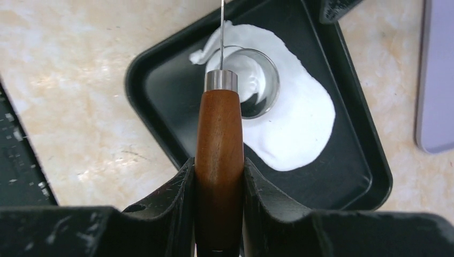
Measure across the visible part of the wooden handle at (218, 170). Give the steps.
Real size ≈ 2.4 cm
Edges: (195, 170), (243, 170)
Size in the image = 243 - 195 = 48 px
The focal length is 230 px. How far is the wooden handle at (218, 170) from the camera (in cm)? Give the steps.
Distance = focal length × real size / size in the image = 230 × 2.4 / 48 = 11.5 cm
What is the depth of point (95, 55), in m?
0.23
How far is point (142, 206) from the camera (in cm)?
7.4
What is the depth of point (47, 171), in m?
0.25
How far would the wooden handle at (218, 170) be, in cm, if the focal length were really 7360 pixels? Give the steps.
Distance = focal length × real size / size in the image = 7360 × 2.4 / 48 = 368.0 cm
